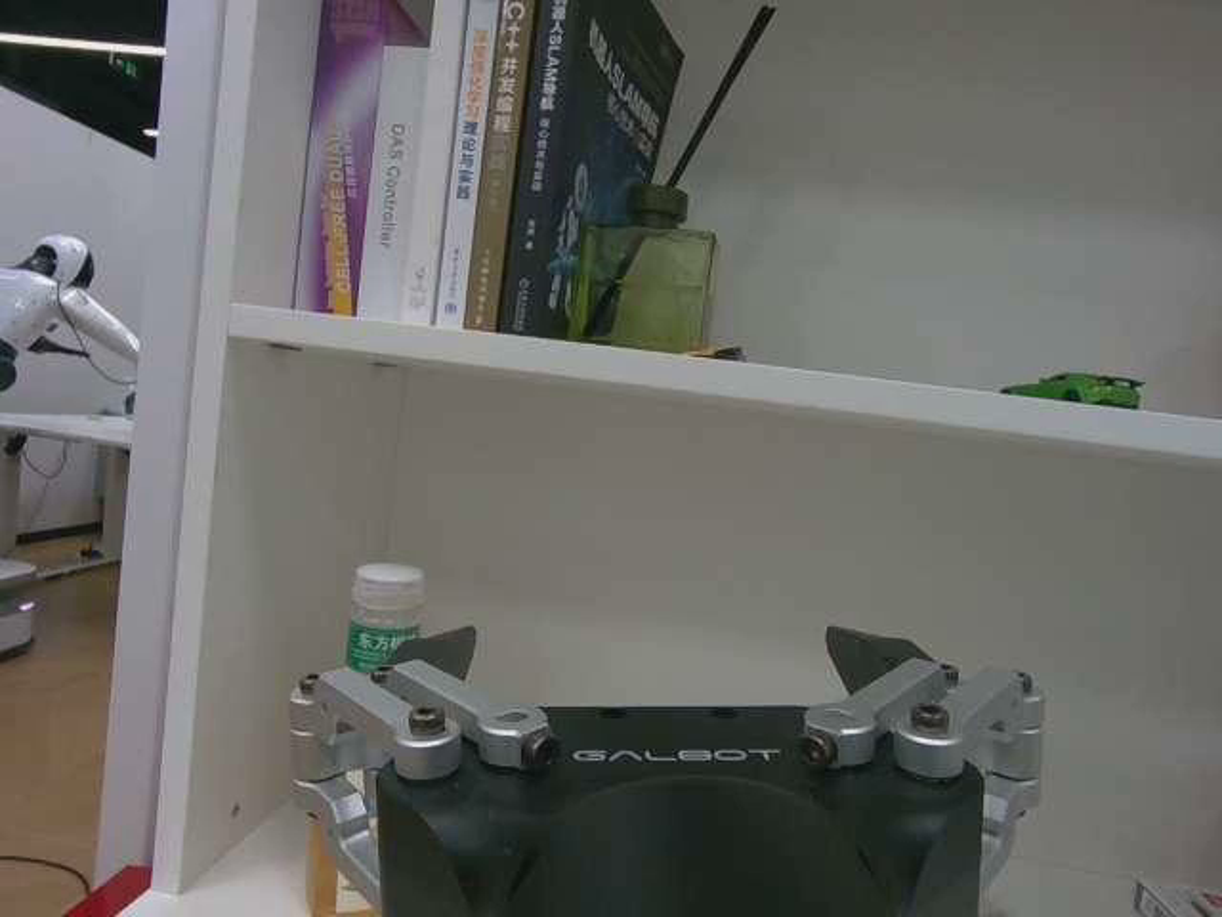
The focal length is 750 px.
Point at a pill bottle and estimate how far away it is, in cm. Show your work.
Pixel: (384, 616)
Edge pixels: (352, 616), (418, 620)
Apparent span = sqrt((418 - 352)**2 + (620 - 616)**2) = 66 px
Real span ~ 3.8 cm
Depth = focal length * real span / apparent span = 750 * 3.8 / 66 = 43.2 cm
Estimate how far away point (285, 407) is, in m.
0.479
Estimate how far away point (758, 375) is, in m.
0.373
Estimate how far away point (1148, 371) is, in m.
0.564
